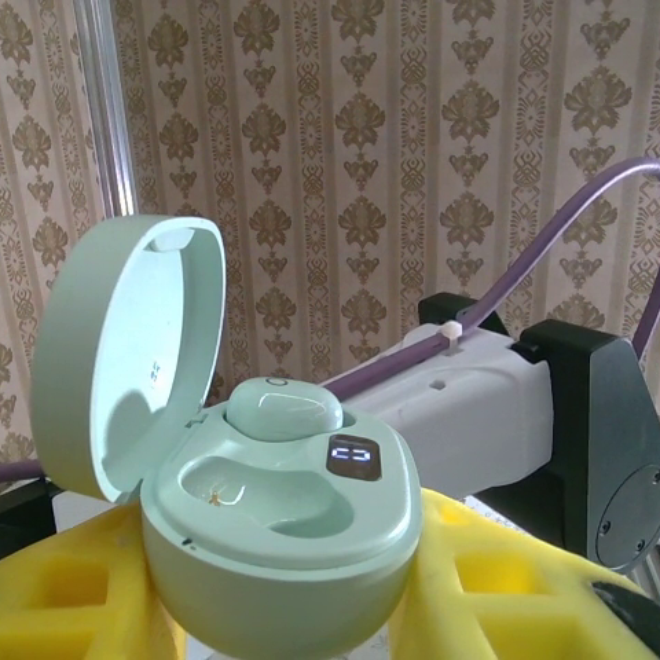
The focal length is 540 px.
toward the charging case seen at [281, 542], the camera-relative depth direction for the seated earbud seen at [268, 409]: closer
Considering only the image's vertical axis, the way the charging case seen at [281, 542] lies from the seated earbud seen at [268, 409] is down.
